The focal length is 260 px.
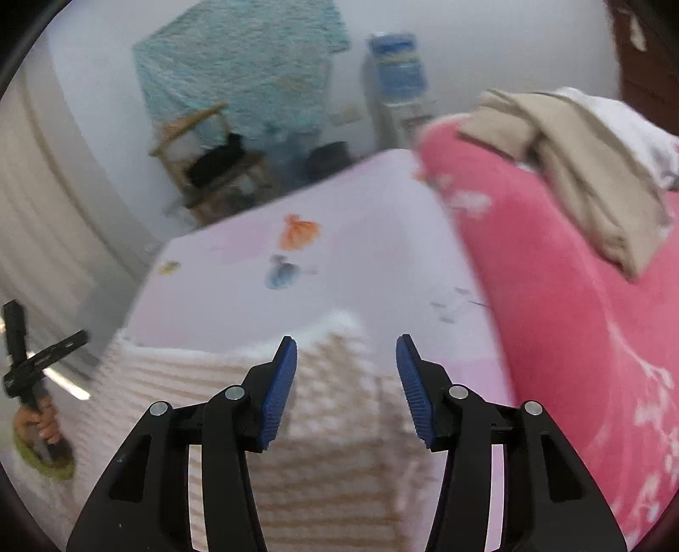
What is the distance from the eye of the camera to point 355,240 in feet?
1.026

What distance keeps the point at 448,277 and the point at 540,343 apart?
0.104 m

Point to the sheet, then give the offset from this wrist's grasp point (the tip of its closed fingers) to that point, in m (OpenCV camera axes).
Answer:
(373, 255), offset (0.029, -0.062, 0.155)

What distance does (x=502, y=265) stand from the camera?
21.2 centimetres

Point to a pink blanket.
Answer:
[573,339]

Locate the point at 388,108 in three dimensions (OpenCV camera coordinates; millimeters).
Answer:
(224, -886, 1149)

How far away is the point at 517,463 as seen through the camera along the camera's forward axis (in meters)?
0.047

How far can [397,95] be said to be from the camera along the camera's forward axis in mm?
1109

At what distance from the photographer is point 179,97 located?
1.099 meters

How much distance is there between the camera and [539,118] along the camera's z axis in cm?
22.4

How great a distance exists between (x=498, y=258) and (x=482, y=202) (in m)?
0.077

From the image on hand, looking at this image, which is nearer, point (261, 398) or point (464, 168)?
point (261, 398)

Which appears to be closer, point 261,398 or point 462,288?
point 261,398

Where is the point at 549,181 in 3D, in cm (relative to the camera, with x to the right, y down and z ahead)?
(24.2, -11.6, 22.5)

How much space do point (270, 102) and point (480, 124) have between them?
4.588 ft

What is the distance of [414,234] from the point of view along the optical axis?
0.914ft

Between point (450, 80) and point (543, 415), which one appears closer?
point (543, 415)

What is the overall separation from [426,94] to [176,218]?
1660 millimetres

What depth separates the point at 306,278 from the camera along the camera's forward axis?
0.300m
